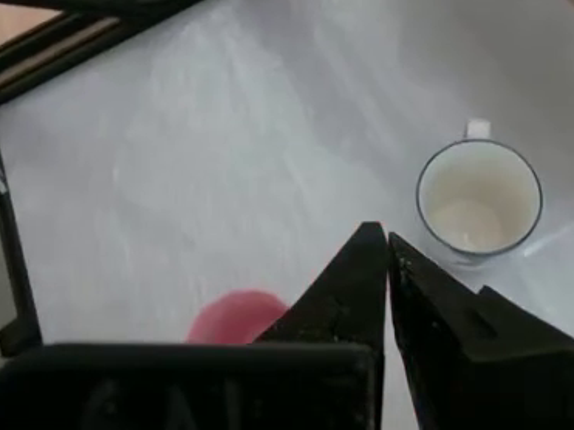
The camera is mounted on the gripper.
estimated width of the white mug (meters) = 0.082
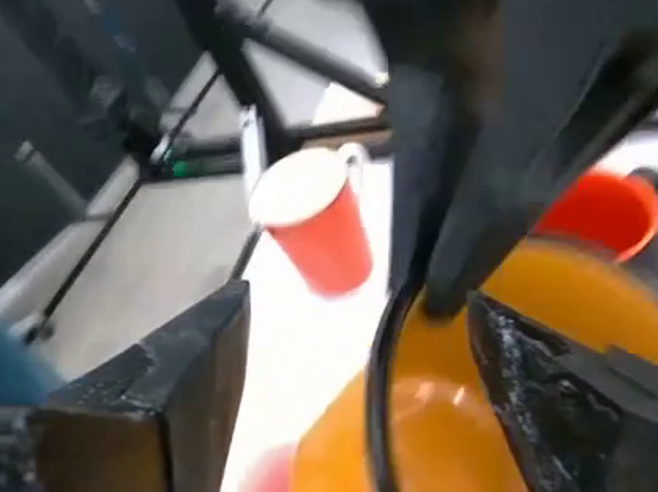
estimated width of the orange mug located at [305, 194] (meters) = 0.092
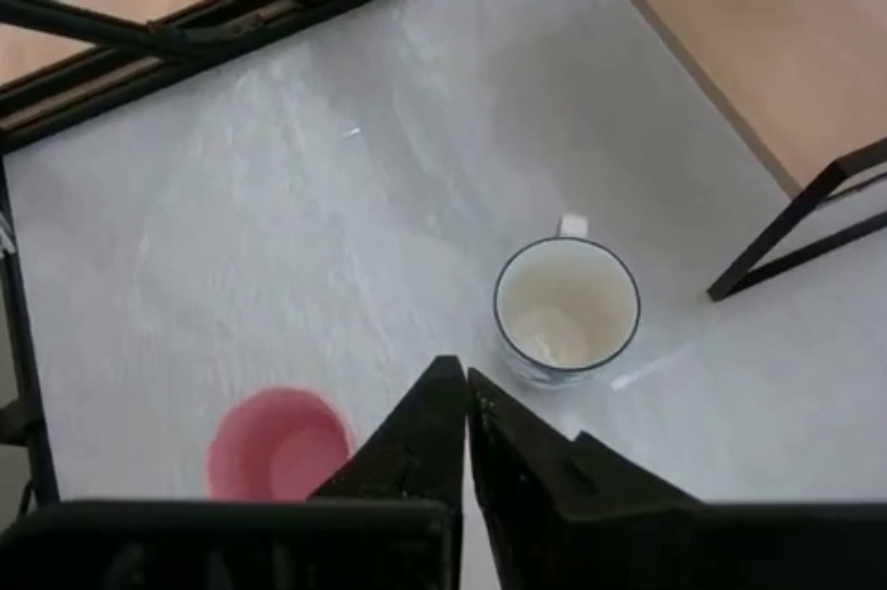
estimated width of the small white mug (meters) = 0.089
